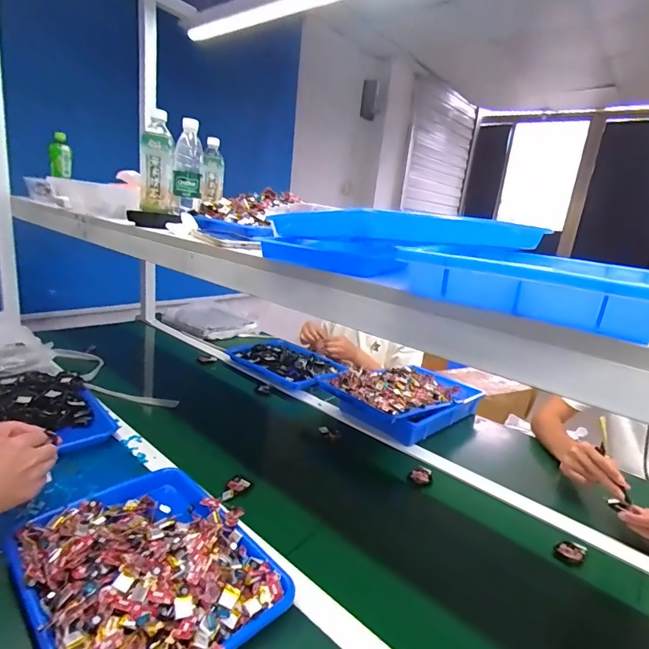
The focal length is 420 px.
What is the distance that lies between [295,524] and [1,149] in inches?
46.35

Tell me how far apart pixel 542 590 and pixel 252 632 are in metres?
0.49

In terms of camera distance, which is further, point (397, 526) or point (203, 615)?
point (397, 526)

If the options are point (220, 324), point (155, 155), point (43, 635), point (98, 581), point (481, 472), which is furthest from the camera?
point (220, 324)

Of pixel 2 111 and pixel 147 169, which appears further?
pixel 2 111

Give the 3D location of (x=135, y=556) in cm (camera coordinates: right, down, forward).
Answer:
(-22.8, 28.0, 50.6)

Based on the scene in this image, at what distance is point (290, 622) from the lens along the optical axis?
48.7 cm

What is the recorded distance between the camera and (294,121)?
2335mm

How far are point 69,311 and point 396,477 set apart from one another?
1.55 metres

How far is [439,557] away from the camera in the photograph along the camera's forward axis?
0.73 m

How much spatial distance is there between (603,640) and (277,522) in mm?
512

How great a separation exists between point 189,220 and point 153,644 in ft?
1.93

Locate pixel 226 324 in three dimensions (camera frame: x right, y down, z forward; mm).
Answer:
(-356, 1, 1521)

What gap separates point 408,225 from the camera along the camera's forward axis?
1.423ft

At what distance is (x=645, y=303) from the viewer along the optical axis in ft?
0.98

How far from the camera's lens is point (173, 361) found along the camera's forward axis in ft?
5.56

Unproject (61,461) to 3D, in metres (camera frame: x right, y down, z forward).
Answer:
(-0.449, 0.235, 0.717)

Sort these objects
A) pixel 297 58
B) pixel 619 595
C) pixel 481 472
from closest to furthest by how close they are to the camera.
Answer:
pixel 619 595 < pixel 481 472 < pixel 297 58

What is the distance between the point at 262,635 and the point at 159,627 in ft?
0.36

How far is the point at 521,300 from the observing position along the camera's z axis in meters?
0.34

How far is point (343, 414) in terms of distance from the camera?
101.2cm

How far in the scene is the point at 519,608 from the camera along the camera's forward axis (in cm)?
67.8

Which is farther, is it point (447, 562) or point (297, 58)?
point (297, 58)
